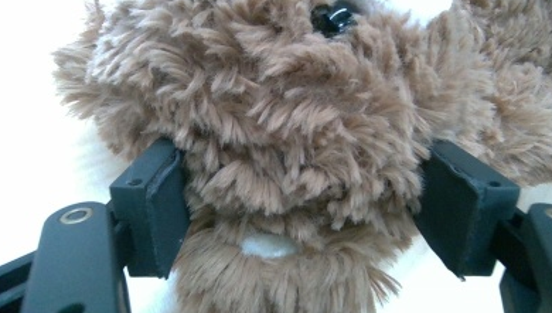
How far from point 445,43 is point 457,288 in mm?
128

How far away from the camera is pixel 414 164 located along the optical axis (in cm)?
8.4

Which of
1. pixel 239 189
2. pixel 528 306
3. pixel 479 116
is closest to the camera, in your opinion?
pixel 528 306

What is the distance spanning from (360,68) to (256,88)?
1.07 inches

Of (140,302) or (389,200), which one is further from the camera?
(140,302)

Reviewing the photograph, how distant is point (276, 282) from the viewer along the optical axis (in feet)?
0.296

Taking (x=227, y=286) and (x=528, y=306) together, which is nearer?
(x=528, y=306)

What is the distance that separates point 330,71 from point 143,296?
0.350ft

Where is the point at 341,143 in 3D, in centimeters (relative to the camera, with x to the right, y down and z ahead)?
(1.7, -0.3, 8.1)

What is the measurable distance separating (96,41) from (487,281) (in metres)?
0.205

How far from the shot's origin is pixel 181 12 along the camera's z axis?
0.083m

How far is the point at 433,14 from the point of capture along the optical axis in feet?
0.284

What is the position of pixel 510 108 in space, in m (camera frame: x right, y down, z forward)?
(0.107, -0.022, 0.137)

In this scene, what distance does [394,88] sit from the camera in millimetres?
81

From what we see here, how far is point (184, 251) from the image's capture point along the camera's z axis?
99 mm

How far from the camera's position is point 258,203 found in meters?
0.086

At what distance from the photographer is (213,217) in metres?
0.098

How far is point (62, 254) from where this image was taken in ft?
0.195

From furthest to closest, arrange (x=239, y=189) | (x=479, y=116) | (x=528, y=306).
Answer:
(x=479, y=116), (x=239, y=189), (x=528, y=306)

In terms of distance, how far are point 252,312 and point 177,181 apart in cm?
4.4

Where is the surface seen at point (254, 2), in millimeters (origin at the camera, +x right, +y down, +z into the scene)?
(-6, -40, 79)

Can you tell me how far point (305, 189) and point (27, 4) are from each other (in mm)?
207

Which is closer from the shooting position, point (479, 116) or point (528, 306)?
point (528, 306)
